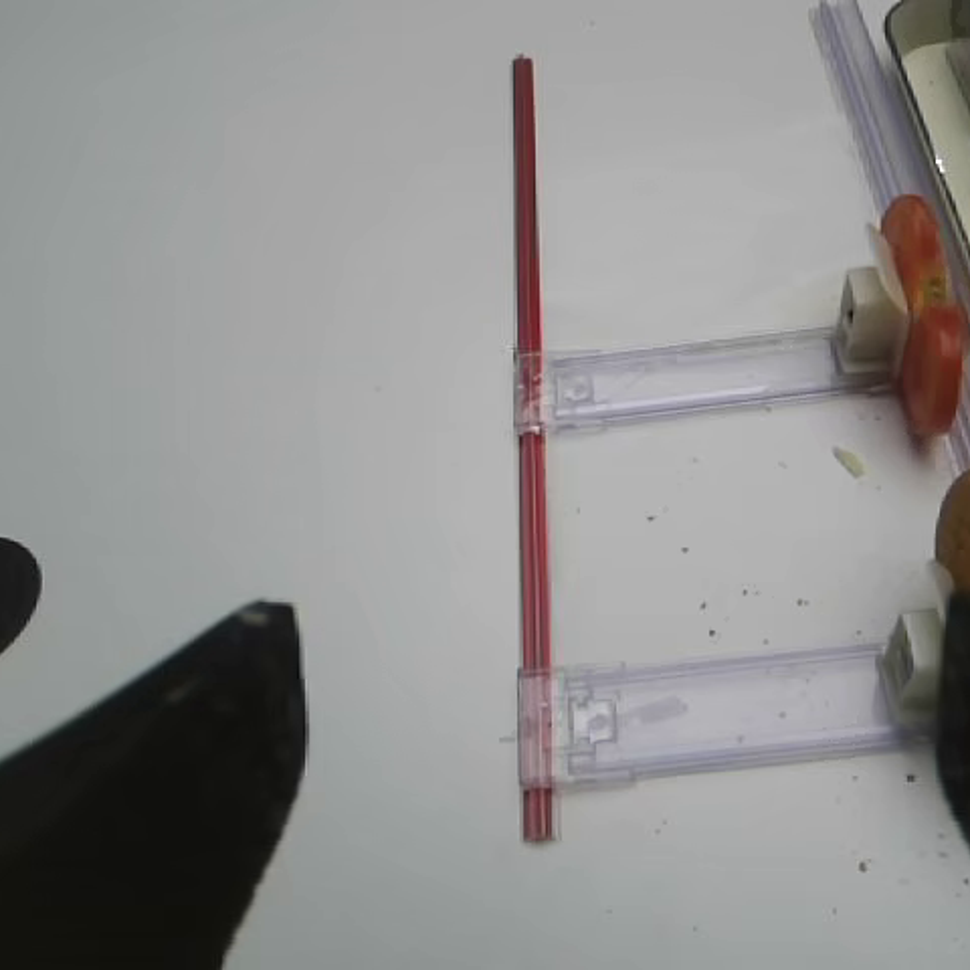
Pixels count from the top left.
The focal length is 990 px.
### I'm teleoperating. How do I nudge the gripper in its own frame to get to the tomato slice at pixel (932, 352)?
right 10.9 centimeters / down 2.5 centimeters / forward 21.9 centimeters

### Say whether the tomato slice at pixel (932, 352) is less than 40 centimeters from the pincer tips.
yes

